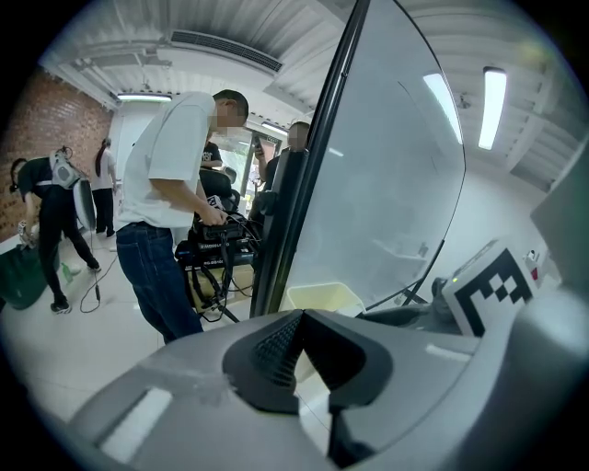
Give me the range from the camera to the point at (352, 134). [millimetres] No need to be exact. Leave out the unit.
=> 139
Give me the range from the camera to the point at (376, 329). [millimetres] No need to be exact. Leave out the unit.
=> 62
Give me the range from the camera to the point at (286, 242). [millimetres] No need to be exact. Leave out the unit.
=> 149
Give me the range from the camera to the point at (202, 307). [millimetres] No need to be exact. Leave out the unit.
=> 626
